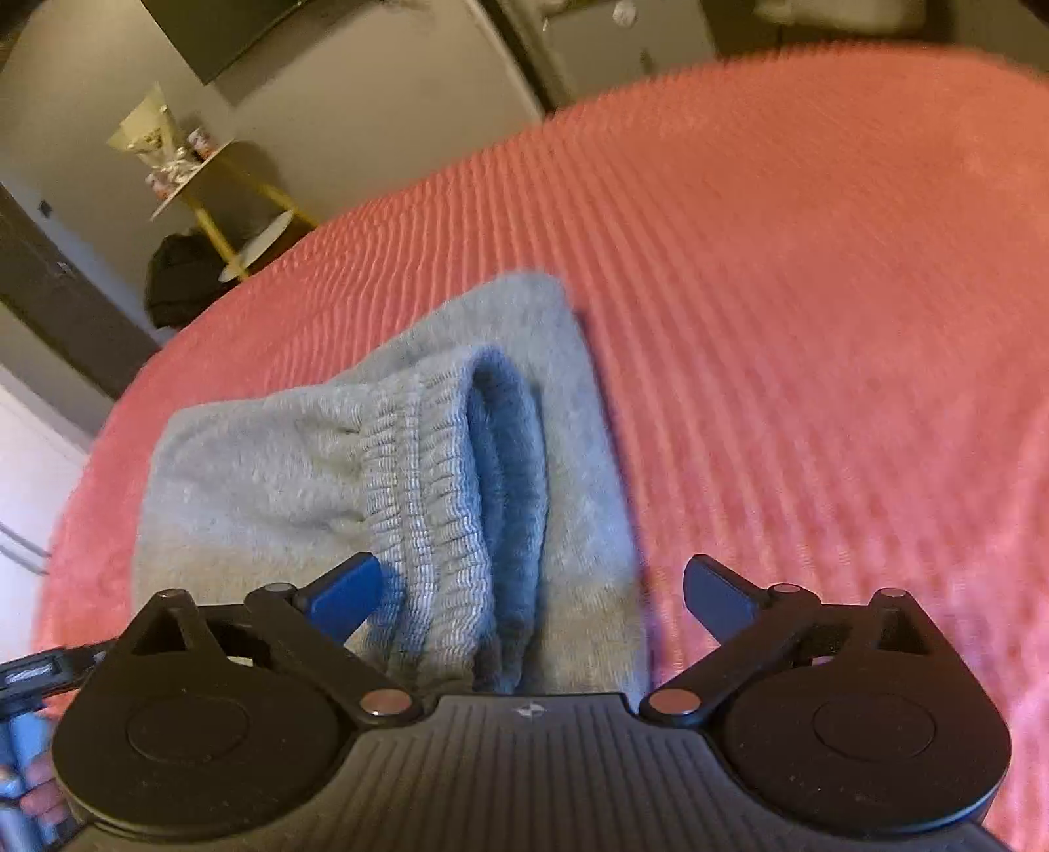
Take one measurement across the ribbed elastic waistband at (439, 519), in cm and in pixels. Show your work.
Actual size ≈ 5.5 cm
Endpoints: (367, 522), (545, 516)
Size in pixels = √((545 − 367)² + (522 − 516)²) = 178 px
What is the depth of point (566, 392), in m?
0.189
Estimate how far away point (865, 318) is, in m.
0.177
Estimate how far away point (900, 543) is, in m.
0.130
